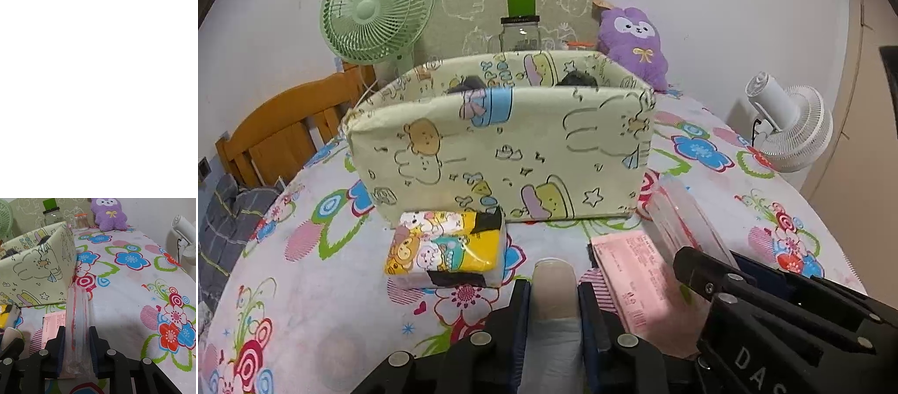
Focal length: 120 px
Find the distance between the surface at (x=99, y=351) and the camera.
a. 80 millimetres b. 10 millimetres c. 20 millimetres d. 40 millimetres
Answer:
a. 80 millimetres
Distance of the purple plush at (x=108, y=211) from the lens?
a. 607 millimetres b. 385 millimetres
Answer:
b. 385 millimetres
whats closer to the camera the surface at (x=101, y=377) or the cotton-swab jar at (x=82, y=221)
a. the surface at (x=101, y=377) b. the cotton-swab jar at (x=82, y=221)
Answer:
a. the surface at (x=101, y=377)
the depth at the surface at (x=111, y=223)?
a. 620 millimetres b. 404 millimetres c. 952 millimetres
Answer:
b. 404 millimetres
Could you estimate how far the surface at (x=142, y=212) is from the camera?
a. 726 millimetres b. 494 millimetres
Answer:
b. 494 millimetres
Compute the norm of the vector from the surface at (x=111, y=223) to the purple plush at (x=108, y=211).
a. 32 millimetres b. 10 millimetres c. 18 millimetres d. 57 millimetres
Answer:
d. 57 millimetres
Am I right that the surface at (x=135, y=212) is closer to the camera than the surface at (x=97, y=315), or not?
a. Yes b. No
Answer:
b. No
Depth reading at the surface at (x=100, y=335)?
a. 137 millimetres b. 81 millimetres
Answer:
a. 137 millimetres
